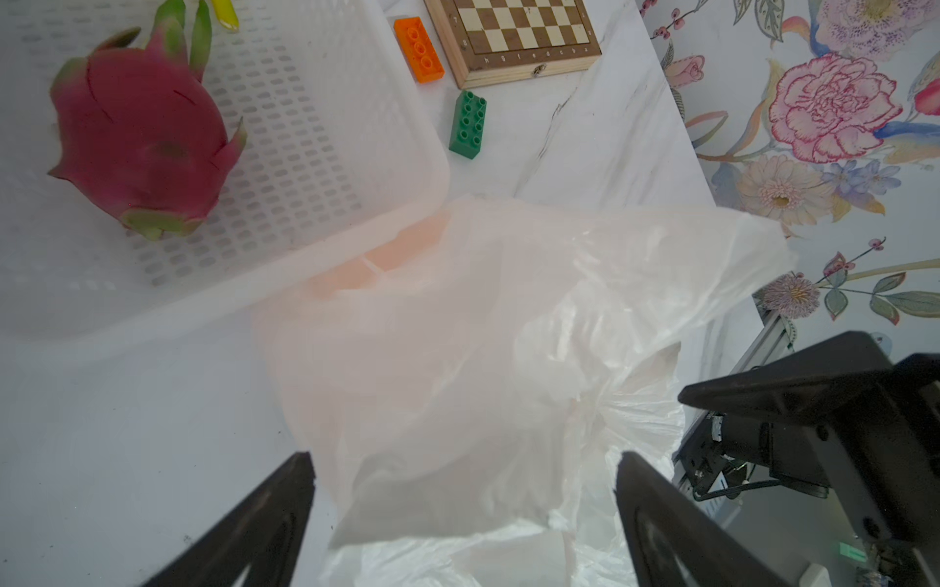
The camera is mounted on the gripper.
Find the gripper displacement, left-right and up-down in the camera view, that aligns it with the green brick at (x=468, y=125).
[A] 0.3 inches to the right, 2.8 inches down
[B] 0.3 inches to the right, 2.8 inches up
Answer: [B] 0.3 inches to the right, 2.8 inches up
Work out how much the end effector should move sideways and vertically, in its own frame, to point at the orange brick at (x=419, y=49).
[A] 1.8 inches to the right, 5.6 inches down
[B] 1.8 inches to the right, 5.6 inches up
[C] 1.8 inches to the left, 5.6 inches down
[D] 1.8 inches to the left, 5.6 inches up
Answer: [D] 1.8 inches to the left, 5.6 inches up
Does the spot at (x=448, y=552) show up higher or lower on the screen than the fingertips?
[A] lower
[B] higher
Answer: [A] lower
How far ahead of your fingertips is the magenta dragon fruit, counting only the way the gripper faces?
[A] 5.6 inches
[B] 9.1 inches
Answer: [A] 5.6 inches
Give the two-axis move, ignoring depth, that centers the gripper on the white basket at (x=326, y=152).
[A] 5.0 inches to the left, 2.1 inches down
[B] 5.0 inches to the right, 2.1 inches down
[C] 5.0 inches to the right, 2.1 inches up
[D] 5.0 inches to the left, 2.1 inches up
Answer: [D] 5.0 inches to the left, 2.1 inches up
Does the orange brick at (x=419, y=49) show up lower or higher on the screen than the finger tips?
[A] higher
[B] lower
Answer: [A] higher
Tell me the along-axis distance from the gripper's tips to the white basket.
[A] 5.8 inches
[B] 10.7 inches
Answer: [B] 10.7 inches
